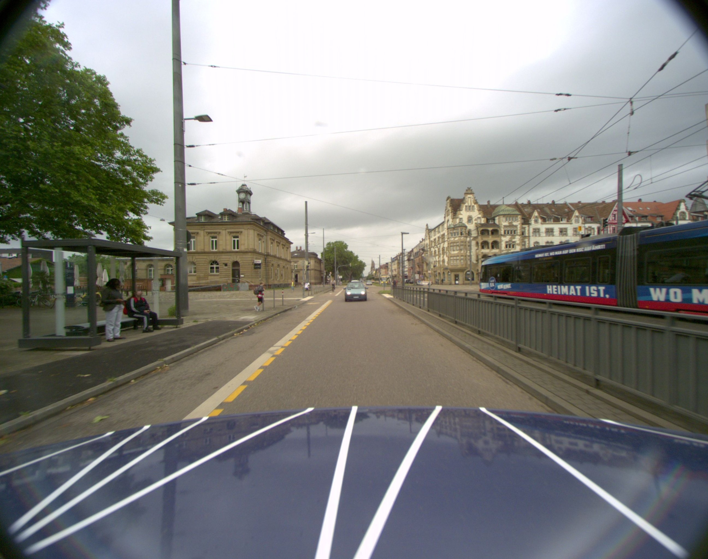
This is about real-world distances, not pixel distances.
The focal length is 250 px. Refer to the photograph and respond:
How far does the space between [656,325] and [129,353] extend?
16.1 metres

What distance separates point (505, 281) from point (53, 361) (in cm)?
2190

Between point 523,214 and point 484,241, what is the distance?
15.3 meters

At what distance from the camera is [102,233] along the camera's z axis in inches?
787

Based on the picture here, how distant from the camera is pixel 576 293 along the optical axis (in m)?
12.1

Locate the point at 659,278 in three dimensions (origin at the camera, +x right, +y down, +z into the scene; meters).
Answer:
(10.76, -0.14, 8.79)

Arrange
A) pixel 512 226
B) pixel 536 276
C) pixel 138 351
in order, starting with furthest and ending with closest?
pixel 512 226 → pixel 536 276 → pixel 138 351

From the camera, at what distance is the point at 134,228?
18.2 m

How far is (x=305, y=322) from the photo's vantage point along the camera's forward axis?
33.6 feet

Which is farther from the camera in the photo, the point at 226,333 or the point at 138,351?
the point at 226,333

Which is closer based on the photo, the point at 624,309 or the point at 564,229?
the point at 624,309

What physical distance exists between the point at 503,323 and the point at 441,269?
2977 inches

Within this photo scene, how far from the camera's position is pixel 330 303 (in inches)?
702

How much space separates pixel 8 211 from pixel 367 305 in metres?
29.4

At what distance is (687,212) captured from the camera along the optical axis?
63703 millimetres

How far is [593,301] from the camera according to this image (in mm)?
11218

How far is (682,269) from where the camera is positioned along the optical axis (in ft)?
32.3

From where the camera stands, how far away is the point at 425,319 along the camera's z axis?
31.3 feet

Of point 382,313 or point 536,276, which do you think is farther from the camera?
point 536,276

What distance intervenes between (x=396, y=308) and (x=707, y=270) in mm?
11881

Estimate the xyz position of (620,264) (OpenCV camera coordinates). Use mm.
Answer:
(10898, -728, 10210)

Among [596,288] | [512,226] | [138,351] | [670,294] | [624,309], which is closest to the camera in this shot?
[138,351]

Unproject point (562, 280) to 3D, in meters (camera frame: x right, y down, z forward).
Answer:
(12.46, -0.12, 14.94)
